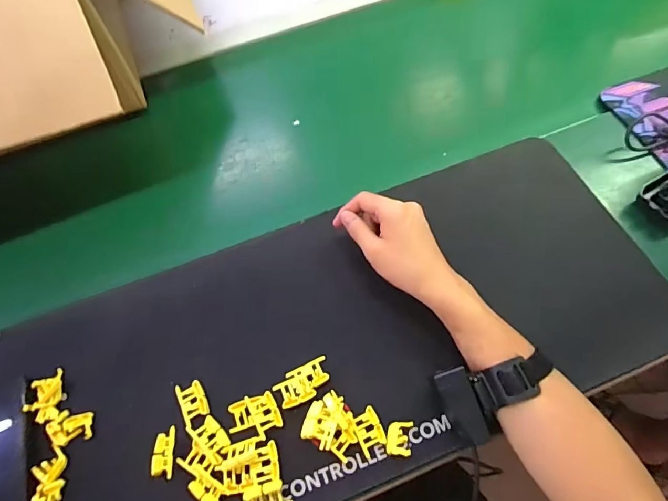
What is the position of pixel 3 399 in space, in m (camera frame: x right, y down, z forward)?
(-0.361, 0.163, 0.453)

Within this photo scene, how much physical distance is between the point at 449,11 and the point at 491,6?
0.134m

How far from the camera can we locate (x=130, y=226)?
0.744m

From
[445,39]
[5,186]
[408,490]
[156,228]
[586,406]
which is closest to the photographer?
[586,406]

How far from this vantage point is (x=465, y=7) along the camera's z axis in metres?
1.145

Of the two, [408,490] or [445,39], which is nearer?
[408,490]

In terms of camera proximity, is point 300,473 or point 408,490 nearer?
point 300,473

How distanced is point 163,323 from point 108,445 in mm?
132

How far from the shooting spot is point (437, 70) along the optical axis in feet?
4.045

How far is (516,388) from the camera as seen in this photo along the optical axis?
1.205ft

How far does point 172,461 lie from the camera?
399 mm

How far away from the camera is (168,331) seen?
480 mm

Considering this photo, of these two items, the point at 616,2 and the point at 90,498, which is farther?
the point at 616,2

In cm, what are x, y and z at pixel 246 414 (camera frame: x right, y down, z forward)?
(-8.9, 16.5, 41.8)

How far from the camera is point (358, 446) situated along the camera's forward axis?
40.4 centimetres

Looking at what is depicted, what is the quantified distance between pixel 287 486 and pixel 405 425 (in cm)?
12.6

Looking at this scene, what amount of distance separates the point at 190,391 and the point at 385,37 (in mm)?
1018

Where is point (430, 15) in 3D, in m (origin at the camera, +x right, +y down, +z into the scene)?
(0.262, -0.637, 1.123)

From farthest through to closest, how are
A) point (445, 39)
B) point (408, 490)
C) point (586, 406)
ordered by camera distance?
point (445, 39) → point (408, 490) → point (586, 406)

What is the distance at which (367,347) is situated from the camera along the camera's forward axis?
0.445 m

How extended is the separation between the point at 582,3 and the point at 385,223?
37.40 inches

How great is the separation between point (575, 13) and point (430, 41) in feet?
1.162

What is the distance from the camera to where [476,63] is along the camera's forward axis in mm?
1257
